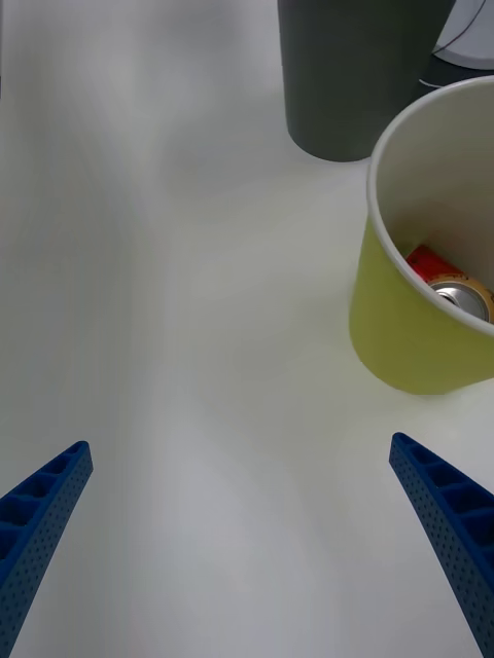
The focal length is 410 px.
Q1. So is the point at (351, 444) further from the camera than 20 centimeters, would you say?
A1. yes

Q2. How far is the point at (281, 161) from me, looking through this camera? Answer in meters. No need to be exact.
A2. Looks like 0.56 meters.

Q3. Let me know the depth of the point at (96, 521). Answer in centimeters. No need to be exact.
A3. 40 centimeters.

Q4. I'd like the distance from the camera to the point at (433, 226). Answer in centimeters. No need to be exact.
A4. Estimated at 42 centimeters.

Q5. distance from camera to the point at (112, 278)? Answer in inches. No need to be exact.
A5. It's roughly 20 inches from the lens.

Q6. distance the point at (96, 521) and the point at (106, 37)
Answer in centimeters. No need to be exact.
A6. Roughly 76 centimeters in a straight line.

